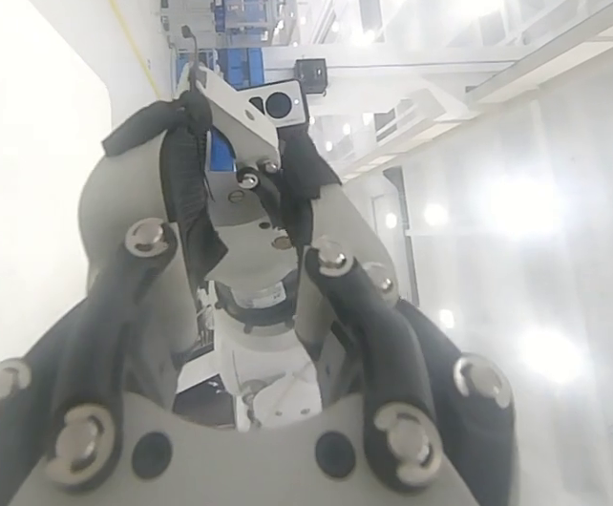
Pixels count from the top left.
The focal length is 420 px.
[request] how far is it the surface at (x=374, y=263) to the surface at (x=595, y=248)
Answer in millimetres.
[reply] around 4703 millimetres
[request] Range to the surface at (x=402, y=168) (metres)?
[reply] around 6.637 metres
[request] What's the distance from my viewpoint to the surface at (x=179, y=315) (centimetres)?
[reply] around 10.1 centimetres
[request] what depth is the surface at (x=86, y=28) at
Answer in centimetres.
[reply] around 227.9 centimetres
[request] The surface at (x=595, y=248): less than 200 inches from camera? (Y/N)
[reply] Y
